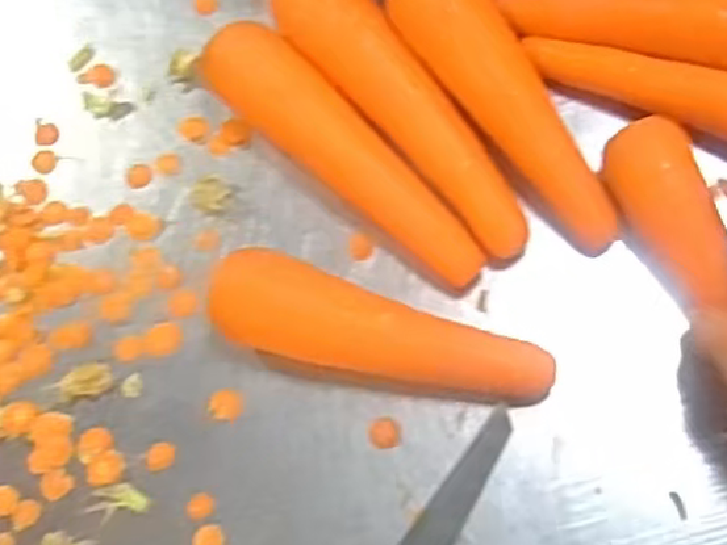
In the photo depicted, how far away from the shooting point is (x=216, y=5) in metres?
0.59

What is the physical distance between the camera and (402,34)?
1.674 ft

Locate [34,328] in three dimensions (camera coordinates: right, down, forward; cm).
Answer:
(-16.9, 2.8, 54.7)

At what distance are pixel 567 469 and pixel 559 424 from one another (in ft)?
0.07

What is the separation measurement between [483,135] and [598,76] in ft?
0.25

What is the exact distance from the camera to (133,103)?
57.8 cm

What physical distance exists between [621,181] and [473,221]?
3.29 inches

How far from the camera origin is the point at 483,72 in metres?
0.50

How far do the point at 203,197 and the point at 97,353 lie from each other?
0.323 feet

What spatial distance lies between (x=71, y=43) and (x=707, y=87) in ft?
1.24

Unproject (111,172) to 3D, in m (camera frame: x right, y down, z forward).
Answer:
(-0.138, -0.059, 0.568)

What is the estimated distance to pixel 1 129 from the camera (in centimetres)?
58.5

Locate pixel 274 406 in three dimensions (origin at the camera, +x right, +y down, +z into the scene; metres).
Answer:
(-0.043, 0.069, 0.519)

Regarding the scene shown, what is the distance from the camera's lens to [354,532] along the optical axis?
0.49 metres

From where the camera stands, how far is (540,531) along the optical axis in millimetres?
476

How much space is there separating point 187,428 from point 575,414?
20.2 centimetres

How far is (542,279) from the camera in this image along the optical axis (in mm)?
507

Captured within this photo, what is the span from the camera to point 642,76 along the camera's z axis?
1.656 feet
